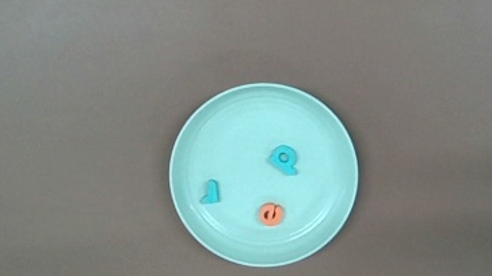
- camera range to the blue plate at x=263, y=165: 57.0cm
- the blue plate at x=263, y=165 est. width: 19.7cm
